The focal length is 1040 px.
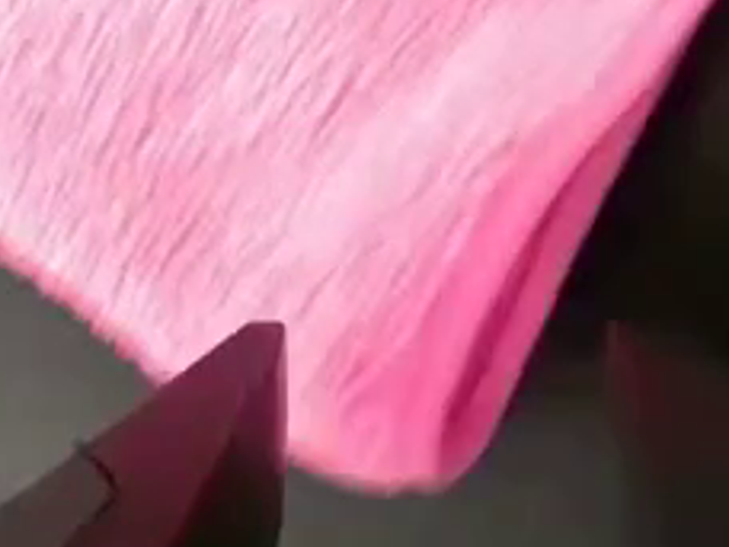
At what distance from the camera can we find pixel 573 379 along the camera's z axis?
134 mm

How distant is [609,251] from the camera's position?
0.128 meters

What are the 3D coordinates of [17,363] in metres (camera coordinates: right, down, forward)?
(-0.059, 0.015, 0.177)

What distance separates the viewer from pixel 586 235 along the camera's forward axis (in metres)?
0.129

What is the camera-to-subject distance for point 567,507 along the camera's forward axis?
0.139 meters

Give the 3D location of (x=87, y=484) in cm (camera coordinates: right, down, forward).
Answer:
(-1.8, 1.4, 6.9)

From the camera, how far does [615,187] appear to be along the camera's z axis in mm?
126

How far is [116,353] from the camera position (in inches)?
6.56

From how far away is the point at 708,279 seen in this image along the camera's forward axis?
125 millimetres

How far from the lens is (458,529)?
5.78 inches

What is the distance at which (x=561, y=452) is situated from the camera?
138mm
